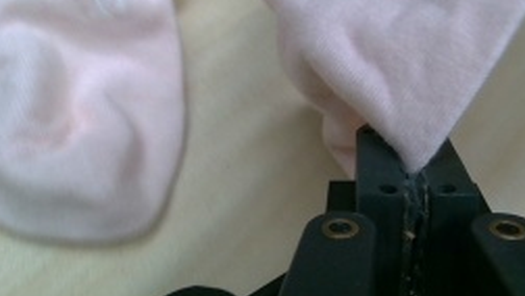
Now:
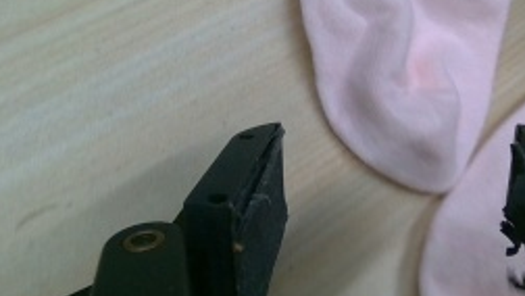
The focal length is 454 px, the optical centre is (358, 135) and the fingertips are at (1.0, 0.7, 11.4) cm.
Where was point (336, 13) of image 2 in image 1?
out of view
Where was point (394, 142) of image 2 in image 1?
[41, 203]
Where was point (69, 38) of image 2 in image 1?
out of view
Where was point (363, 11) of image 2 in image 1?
out of view
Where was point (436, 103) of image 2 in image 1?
[93, 144]
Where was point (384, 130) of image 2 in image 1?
[23, 195]
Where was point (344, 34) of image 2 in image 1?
out of view
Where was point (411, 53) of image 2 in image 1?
[72, 95]
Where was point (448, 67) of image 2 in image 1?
[118, 98]
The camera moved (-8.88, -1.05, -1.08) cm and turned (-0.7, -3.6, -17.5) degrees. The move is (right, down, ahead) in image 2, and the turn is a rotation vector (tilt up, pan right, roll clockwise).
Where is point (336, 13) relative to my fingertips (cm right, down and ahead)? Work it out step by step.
Same point in image 1: out of view, so can't triangulate
Estimated depth ≈ 13.9 cm
Right of the camera = (x − centre x) × depth ÷ focal length = (336 − 358) × 13.9 ÷ 454 = -0.7 cm
Down from the camera = (y − centre y) × depth ÷ focal length = (13 − 135) × 13.9 ÷ 454 = -3.7 cm
Offset = (right, down, depth) − fingertips = (-0.7, -3.7, 13.9) − (1.0, 0.7, 11.4) = (-1.7, -4.4, 2.5) cm
Would closing now pinch that exact spot? no
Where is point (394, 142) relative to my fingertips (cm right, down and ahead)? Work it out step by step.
Same point in image 1: (41, 203)
Lens distortion: small
Corrected for the turn = (41, 203) rotated by (0.7, 3.6, 17.5) degrees = (77, 105)
Parallax in x = 77 − 394 = -317 px
Pixels from centre = 77 − 358 = -281 px
Depth = (focal length × move right − pixels from centre × move ahead) ÷ parallax = (454 × (-8.88) − (-281) × (-1.08)) ÷ (-317) = (-4031.52 − 303.48) ÷ (-317) = -4335 ÷ (-317) = 13.7 cm
Right of the camera = (x − centre x) × depth ÷ focal length = (394 − 358) × 13.7 ÷ 454 = 1.1 cm
Down from the camera = (y − centre y) × depth ÷ focal length = (142 − 135) × 13.7 ÷ 454 = 0.2 cm
Offset = (right, down, depth) − fingertips = (1.1, 0.2, 13.7) − (1.0, 0.7, 11.4) = (0.1, -0.5, 2.3) cm
Would closing now pinch that exact spot? no
